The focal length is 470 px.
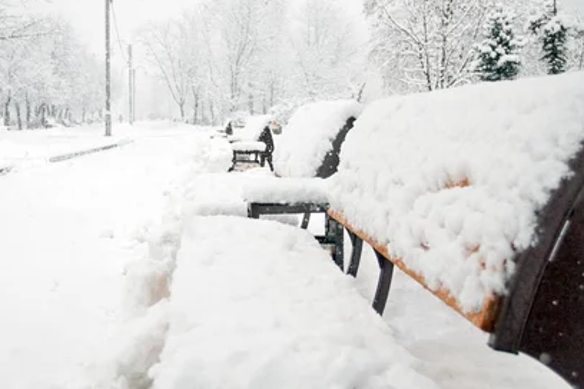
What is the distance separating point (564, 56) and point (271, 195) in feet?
80.5

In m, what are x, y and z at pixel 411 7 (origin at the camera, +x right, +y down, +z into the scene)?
(3.93, -6.20, 15.84)

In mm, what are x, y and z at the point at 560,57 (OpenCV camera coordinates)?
(12241, -6286, 22363)

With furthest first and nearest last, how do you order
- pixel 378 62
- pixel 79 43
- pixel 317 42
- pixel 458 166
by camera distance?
pixel 79 43, pixel 317 42, pixel 378 62, pixel 458 166

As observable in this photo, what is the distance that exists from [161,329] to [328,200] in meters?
1.13

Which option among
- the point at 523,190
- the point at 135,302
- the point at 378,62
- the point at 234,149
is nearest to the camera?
the point at 523,190

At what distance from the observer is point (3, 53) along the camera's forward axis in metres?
17.7

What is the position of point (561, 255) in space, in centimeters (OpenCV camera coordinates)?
(60, 14, 111)

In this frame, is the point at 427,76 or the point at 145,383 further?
the point at 427,76

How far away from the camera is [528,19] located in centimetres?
2513

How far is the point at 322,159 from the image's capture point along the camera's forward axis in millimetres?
3336

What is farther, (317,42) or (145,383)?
(317,42)

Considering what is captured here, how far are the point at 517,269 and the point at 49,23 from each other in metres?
22.2

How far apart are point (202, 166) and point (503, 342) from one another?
21.9 feet

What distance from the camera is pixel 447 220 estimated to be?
1.24 meters

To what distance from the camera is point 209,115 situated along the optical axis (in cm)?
5891

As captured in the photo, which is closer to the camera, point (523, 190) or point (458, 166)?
point (523, 190)

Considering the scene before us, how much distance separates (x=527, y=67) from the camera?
98.1ft

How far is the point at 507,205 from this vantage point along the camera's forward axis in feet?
3.42

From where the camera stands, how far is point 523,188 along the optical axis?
1.01 m

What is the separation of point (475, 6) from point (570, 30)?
5.93 meters

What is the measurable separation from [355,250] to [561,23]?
2361 cm

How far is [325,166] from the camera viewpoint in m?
3.37
